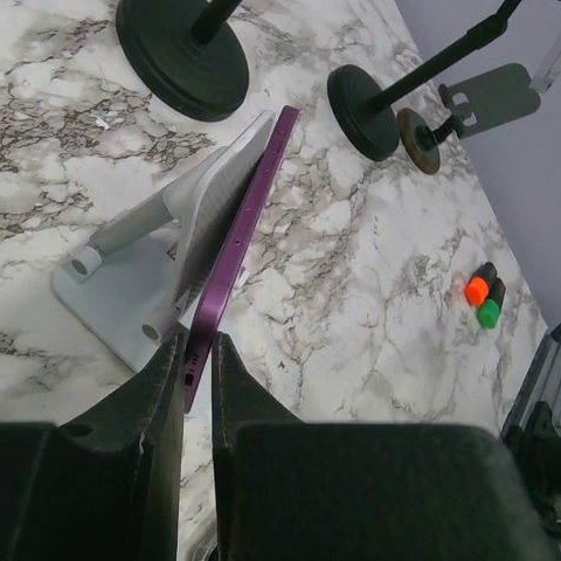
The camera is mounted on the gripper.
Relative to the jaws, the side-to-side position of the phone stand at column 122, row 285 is 0.047 m to the left.
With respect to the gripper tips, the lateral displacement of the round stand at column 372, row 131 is 0.168 m to the right.
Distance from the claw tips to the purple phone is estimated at 0.026 m.
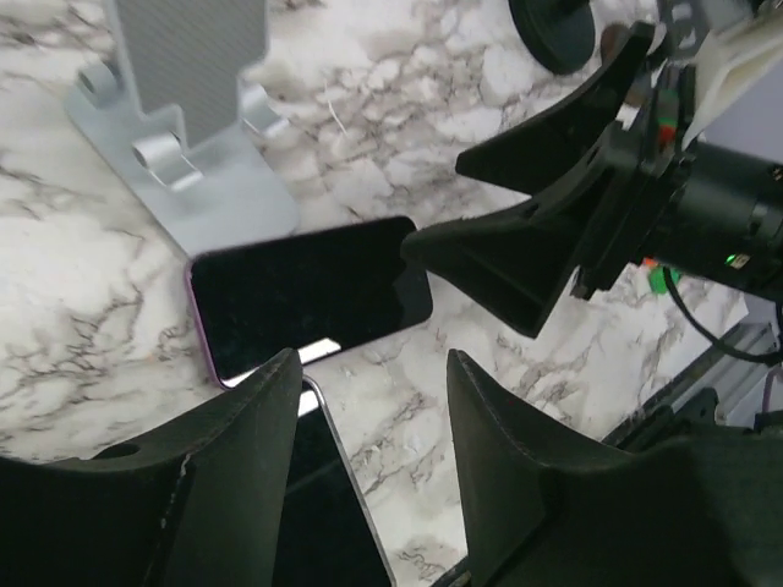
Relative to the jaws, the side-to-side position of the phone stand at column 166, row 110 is 0.079 m to the left.
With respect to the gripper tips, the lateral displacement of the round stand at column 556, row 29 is 0.152 m to the right.
